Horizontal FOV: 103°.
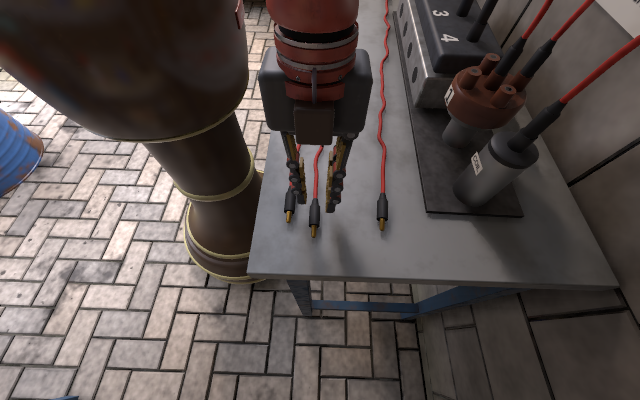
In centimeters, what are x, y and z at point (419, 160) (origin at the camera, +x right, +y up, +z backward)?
(17.4, 6.9, -44.5)

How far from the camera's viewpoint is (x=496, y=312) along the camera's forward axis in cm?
60.3

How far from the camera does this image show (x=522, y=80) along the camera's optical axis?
35.5cm

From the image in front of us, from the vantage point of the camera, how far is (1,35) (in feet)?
0.988

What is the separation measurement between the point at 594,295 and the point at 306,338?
0.922m

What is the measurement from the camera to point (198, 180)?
0.700m

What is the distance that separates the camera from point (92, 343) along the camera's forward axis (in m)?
1.035

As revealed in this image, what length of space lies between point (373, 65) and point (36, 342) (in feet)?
5.304

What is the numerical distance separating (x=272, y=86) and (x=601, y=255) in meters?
0.511

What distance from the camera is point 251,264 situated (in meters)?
0.360

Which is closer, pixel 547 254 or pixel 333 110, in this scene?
pixel 333 110

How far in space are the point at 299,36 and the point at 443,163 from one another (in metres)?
0.357

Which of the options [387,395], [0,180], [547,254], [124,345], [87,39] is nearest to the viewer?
[87,39]

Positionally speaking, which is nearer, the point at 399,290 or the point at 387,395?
the point at 387,395

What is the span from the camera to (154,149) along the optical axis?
596mm

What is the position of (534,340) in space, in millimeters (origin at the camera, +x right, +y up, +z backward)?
(420, -275, -499)

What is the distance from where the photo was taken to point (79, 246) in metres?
1.233

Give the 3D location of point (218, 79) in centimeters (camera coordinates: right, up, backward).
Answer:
(-17.4, 20.7, -43.7)

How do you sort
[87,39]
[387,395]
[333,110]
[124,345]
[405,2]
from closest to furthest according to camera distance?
[333,110]
[87,39]
[405,2]
[387,395]
[124,345]

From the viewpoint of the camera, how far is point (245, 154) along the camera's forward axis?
0.771 m

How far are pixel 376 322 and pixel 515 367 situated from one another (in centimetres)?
59.8

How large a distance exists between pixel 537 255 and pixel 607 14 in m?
0.382

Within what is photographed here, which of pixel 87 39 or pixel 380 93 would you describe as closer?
pixel 87 39
